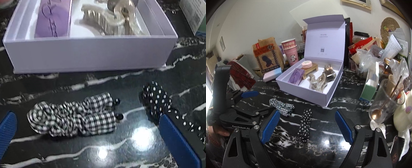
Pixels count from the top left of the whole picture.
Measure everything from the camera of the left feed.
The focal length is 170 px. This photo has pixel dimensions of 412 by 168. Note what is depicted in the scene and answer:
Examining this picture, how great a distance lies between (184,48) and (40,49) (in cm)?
24.2

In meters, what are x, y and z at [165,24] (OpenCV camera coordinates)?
(0.095, -0.085, 0.232)

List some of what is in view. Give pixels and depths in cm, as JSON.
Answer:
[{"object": "dotted bow", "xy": [161, 103], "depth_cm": 19.3}, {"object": "purple card", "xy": [55, 19], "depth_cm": 22.8}, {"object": "lilac box", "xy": [90, 52], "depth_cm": 20.6}, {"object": "checked bow", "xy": [74, 119], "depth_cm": 17.3}]

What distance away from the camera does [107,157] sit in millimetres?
176

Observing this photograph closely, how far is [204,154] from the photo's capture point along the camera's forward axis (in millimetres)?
70

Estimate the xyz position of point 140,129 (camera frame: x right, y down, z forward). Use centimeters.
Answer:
(4.4, 5.4, 19.7)

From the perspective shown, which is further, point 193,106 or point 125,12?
point 125,12

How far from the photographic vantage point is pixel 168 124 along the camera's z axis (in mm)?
104

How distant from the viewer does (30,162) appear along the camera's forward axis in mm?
162

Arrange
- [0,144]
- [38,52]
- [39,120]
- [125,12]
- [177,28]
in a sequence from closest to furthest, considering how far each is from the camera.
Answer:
[0,144] < [39,120] < [38,52] < [125,12] < [177,28]

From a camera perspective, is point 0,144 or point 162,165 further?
point 162,165

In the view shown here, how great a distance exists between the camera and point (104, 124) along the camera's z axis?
180mm

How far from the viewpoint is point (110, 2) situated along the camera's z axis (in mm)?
287

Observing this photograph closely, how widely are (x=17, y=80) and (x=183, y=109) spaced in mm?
228

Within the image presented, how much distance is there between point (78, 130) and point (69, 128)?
0.074 ft

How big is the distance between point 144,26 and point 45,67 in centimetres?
19.3

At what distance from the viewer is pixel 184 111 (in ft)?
0.698

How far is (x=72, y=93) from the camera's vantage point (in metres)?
0.215
